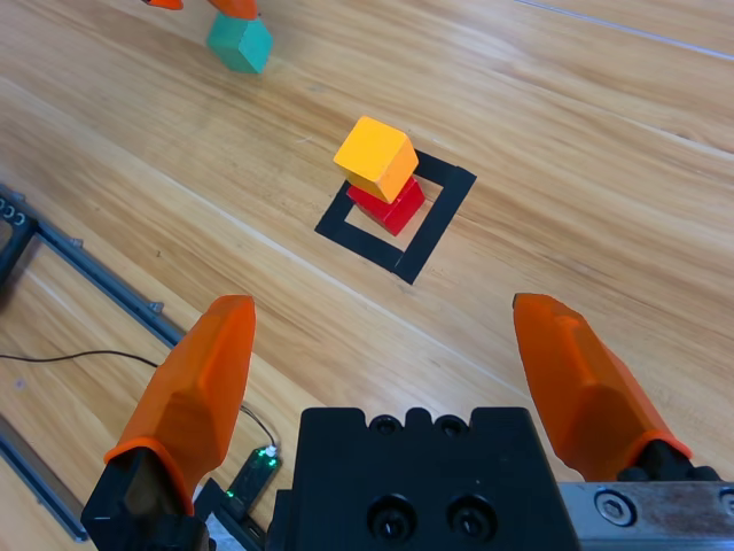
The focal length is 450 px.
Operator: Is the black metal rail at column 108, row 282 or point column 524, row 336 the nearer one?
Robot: Point column 524, row 336
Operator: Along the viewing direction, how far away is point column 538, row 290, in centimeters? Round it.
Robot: About 33 centimeters
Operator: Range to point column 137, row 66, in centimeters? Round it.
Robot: About 50 centimeters
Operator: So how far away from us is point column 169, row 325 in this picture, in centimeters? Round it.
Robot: About 42 centimeters
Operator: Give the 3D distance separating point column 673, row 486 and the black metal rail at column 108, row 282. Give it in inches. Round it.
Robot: About 19 inches
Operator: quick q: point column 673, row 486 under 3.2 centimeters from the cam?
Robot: No
